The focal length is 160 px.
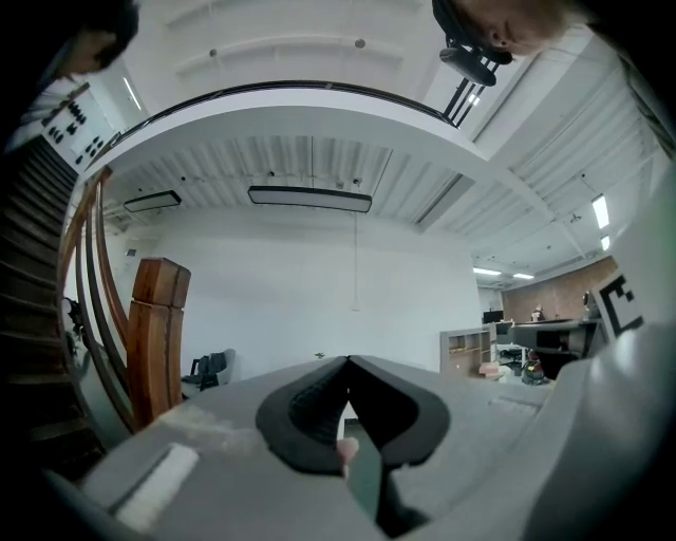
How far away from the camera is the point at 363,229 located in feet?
6.716

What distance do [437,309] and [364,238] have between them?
1326 millimetres

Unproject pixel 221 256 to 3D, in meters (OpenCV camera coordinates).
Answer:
(-1.499, -0.221, 1.673)

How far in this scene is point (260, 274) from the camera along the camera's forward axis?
168.5 centimetres

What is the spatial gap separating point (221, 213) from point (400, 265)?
100.80 inches

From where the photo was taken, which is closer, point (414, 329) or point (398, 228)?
point (414, 329)

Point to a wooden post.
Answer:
(156, 338)

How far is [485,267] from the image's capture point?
3253 millimetres

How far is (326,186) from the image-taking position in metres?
1.645

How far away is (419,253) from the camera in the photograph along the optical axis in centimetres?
207.7

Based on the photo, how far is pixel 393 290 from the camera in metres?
1.856

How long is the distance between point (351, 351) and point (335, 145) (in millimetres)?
2007

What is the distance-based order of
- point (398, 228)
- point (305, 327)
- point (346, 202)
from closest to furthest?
point (346, 202) < point (305, 327) < point (398, 228)

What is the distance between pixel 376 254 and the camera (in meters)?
1.966

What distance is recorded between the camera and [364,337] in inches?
64.86

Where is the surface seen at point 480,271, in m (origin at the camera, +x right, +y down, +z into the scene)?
(2.994, -0.069, 2.862)

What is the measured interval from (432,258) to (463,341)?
1.205m

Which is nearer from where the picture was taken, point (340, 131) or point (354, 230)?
point (340, 131)
